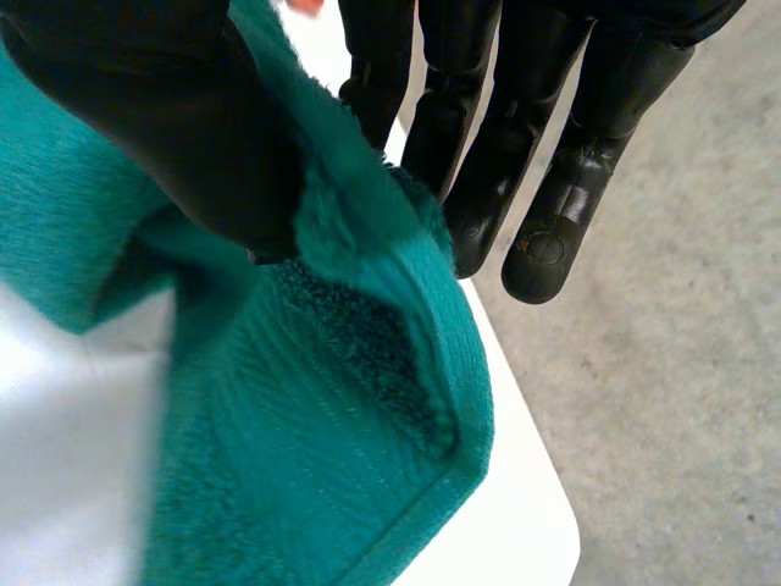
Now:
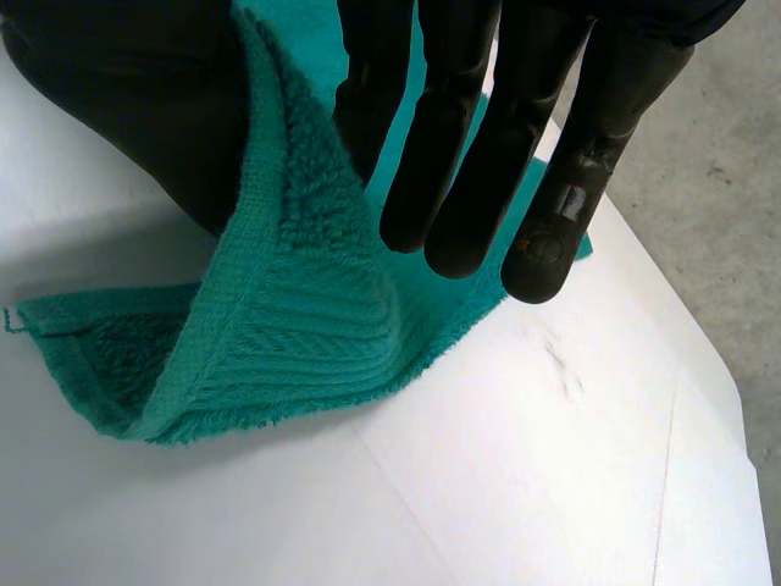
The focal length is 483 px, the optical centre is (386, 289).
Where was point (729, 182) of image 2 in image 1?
[595, 375]
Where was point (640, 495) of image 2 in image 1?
out of view
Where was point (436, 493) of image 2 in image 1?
out of view
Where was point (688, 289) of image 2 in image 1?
[557, 452]
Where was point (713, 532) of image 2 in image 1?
out of view
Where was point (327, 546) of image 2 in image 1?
out of view
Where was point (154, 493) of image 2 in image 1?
out of view
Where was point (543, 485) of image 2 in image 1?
out of view
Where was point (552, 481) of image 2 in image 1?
out of view
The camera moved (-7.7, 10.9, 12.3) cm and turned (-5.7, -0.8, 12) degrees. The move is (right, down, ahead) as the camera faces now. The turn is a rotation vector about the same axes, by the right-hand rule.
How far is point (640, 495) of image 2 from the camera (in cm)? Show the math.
Same point in image 1: out of view, so can't triangulate
Depth ≈ 27.7 cm
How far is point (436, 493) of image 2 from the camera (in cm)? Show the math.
Same point in image 1: out of view, so can't triangulate
Depth ≈ 17.6 cm
